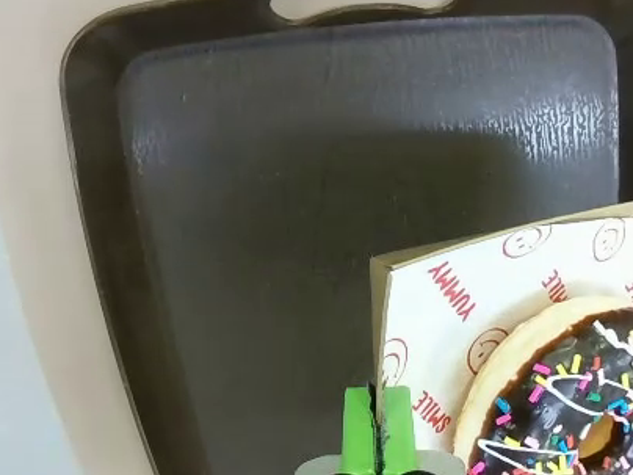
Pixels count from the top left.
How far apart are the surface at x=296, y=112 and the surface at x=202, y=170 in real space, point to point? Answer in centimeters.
My estimate is 5.4 cm.
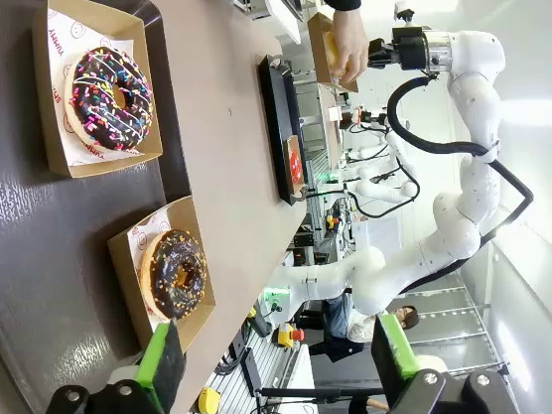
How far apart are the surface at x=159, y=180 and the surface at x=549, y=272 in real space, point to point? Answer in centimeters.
My estimate is 310.1 cm.
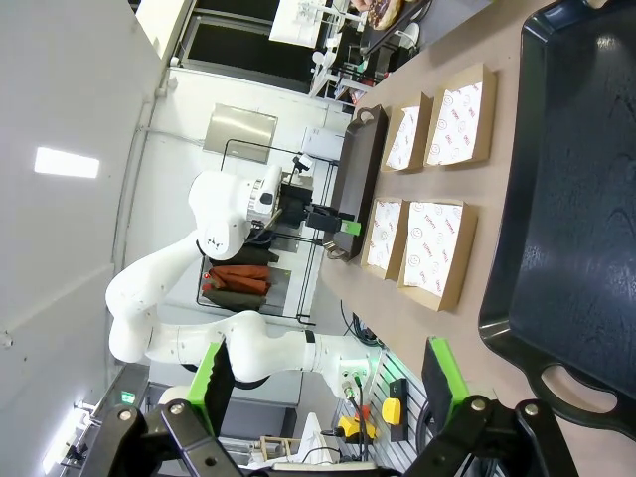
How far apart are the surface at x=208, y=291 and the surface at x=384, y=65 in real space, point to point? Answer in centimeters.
My estimate is 306.1 cm.
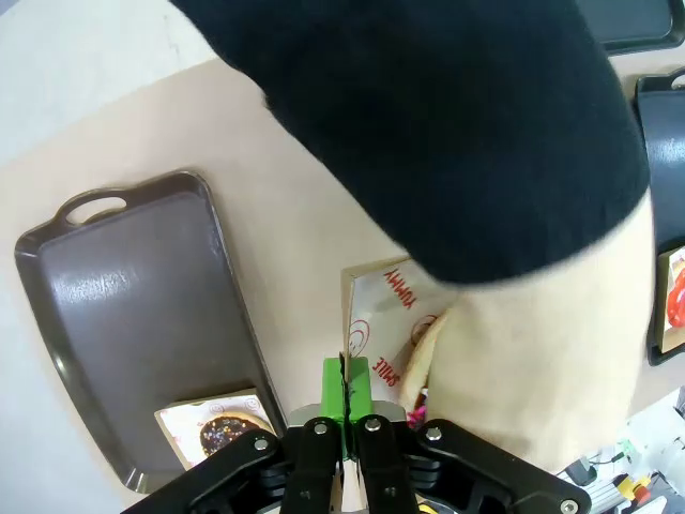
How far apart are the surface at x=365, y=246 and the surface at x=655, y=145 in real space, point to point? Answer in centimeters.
My estimate is 39.1 cm.
